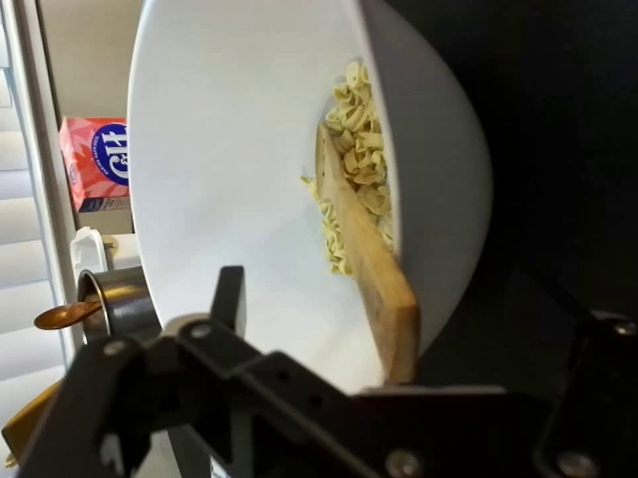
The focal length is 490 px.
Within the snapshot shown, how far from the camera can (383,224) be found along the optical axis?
367 millimetres

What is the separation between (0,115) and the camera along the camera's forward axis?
0.860 meters

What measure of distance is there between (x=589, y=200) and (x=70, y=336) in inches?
33.30

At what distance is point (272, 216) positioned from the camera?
16.38 inches

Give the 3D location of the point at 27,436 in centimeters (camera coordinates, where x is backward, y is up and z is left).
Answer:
(-42.8, -18.0, 26.5)

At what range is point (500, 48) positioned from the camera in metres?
0.298

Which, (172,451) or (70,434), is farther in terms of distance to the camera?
(172,451)

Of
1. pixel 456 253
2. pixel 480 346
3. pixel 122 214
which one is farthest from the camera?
pixel 122 214

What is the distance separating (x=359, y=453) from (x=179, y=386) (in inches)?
2.20

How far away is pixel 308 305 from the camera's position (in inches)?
15.72

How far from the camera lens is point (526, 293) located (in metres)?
0.153

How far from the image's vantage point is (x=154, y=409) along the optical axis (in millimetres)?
111

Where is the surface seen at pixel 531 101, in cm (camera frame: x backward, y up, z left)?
(-28.8, 7.9, -12.1)

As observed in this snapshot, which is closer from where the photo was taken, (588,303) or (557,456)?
(557,456)

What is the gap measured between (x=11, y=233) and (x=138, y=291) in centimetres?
47.2

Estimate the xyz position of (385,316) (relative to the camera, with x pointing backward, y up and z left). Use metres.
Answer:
(-0.142, -0.022, -0.019)

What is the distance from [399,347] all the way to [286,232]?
0.286 metres

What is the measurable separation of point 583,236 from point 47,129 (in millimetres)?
901

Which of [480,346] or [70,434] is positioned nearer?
[70,434]

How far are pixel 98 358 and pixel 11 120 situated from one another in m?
0.961

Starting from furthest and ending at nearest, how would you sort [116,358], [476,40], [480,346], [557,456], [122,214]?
1. [122,214]
2. [480,346]
3. [476,40]
4. [116,358]
5. [557,456]

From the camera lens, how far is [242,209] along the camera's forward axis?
40.7cm

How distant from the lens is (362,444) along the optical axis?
7.3 centimetres
